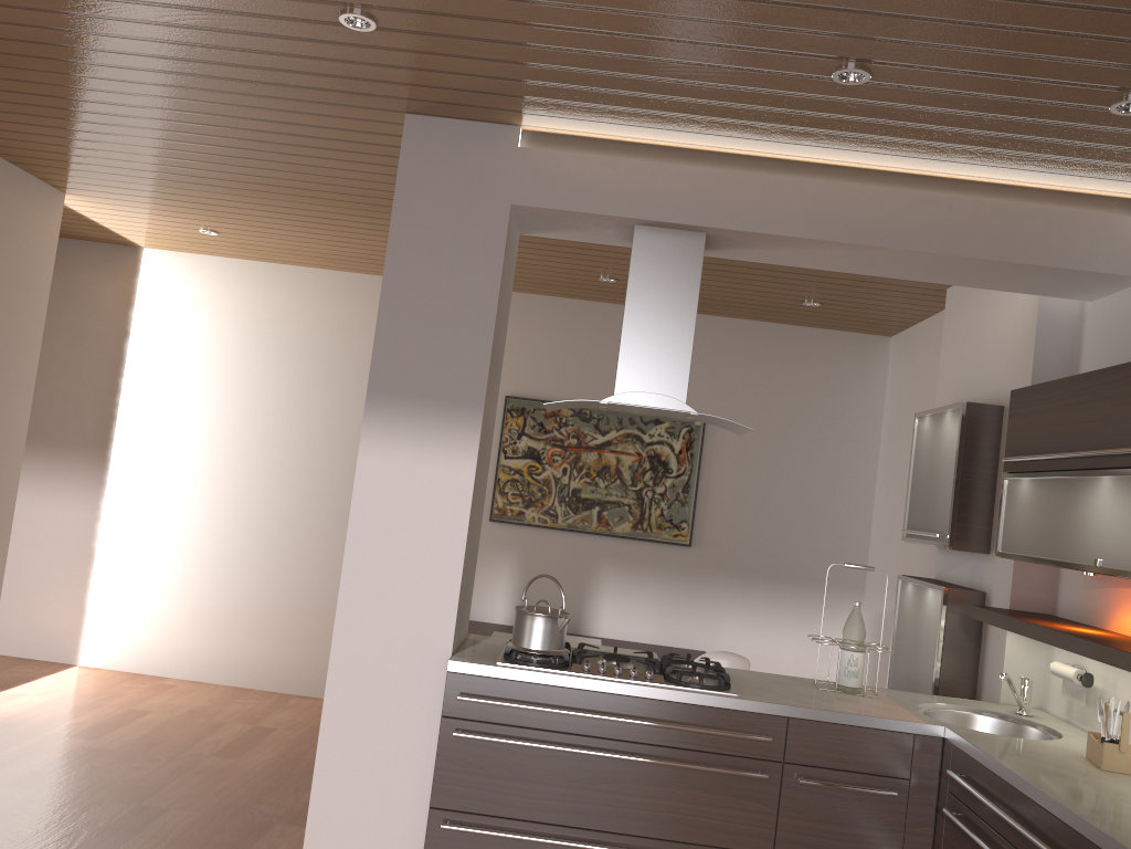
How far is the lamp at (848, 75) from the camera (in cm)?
263.9
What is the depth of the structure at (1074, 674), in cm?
332.3
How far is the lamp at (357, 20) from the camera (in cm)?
268.7
